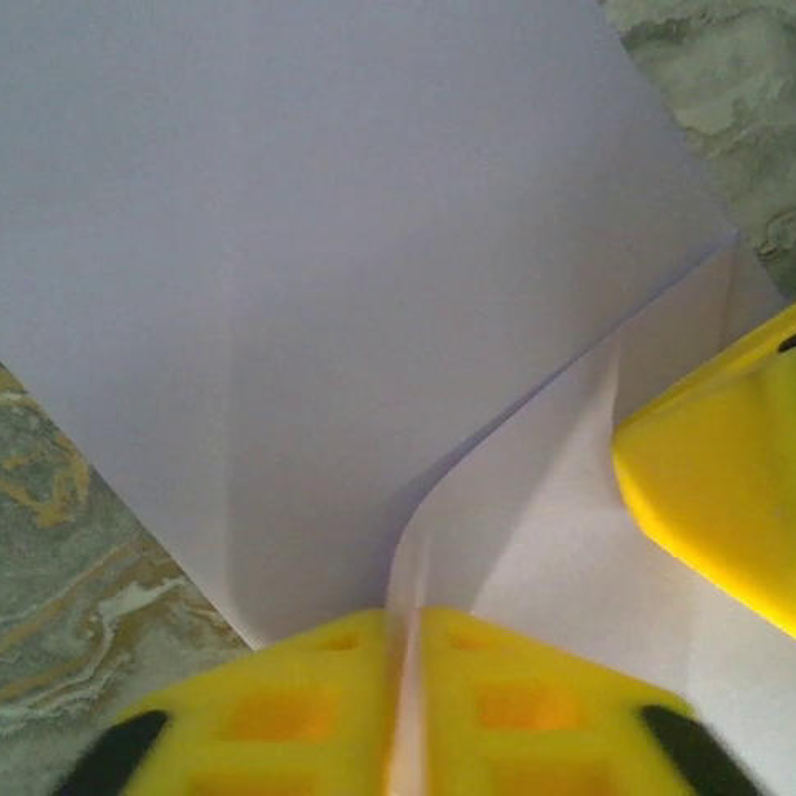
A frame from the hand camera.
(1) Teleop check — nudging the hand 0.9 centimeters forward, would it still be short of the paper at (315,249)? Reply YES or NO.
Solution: YES
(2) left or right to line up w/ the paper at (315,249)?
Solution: Left
